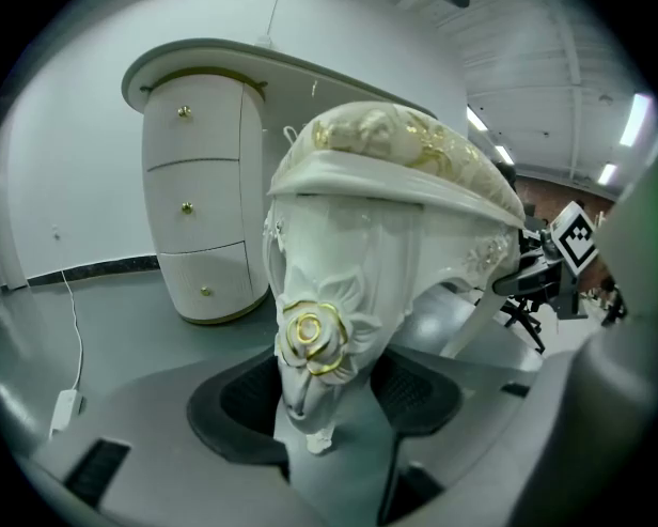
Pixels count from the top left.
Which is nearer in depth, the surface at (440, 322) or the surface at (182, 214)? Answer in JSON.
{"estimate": "surface at (182, 214)"}
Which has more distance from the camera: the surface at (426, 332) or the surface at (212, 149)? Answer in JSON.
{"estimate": "surface at (426, 332)"}
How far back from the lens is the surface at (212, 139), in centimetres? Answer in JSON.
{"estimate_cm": 26.4}
